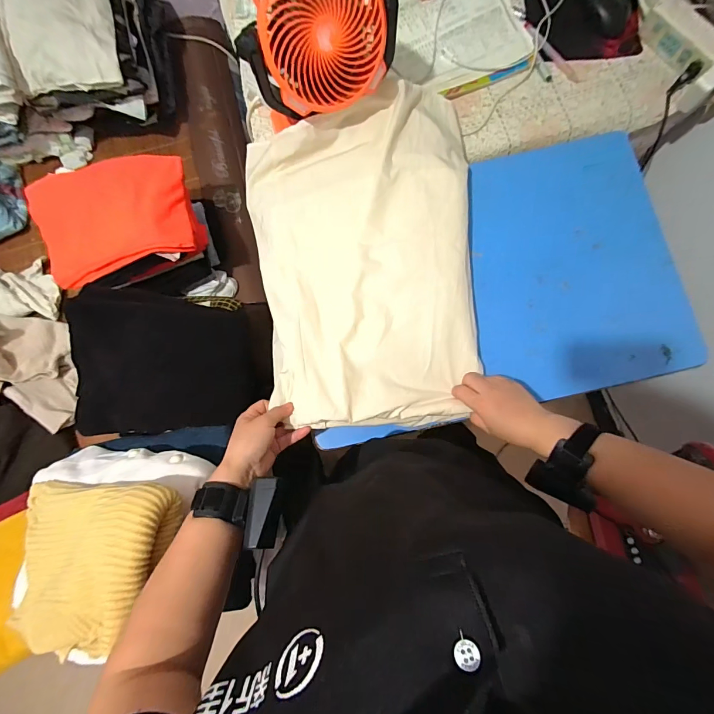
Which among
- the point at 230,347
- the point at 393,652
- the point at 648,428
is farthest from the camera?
the point at 648,428

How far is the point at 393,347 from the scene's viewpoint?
19.29 inches

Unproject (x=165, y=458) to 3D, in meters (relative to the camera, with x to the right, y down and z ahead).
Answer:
(-0.270, 0.143, 0.490)

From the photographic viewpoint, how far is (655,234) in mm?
541

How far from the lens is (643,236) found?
541mm

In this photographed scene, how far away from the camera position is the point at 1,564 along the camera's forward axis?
68.5cm

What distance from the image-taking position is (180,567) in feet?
1.074

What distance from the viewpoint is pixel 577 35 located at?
61.8 cm

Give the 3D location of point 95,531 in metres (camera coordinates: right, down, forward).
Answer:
(-0.292, 0.195, 0.388)

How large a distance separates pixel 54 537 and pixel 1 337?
705 mm

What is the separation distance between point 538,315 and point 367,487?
1.363 ft

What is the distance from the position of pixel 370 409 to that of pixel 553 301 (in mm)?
335

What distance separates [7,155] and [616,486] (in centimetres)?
150.7

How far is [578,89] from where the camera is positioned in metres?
0.613

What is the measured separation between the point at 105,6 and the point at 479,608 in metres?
1.283

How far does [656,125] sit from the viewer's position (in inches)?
25.57

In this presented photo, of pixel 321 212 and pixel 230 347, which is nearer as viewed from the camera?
pixel 321 212

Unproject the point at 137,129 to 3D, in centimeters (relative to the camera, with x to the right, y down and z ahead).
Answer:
(-60.1, -62.3, 95.1)

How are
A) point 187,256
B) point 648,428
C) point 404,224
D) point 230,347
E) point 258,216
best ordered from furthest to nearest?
1. point 648,428
2. point 187,256
3. point 230,347
4. point 258,216
5. point 404,224

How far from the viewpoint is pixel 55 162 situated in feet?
3.362

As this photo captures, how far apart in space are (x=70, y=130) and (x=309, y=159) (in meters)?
0.822

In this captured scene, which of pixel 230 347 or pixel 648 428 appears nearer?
pixel 230 347

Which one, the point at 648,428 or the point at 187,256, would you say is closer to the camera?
the point at 187,256
